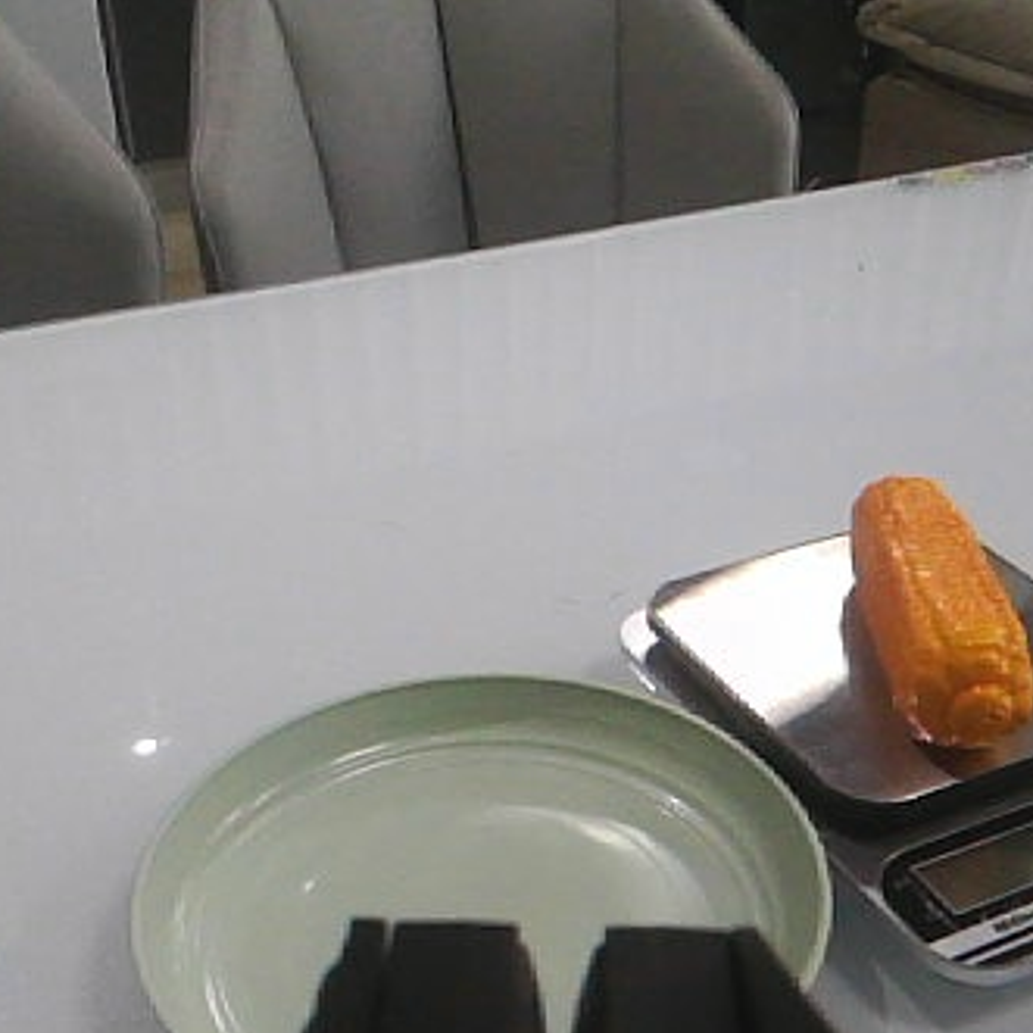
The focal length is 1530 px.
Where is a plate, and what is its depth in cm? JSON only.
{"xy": [566, 809], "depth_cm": 49.1}
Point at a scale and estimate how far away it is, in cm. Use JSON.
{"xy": [1025, 853], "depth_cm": 45.3}
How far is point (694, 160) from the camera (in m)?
1.198
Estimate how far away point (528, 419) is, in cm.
75.3
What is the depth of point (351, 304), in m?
0.877
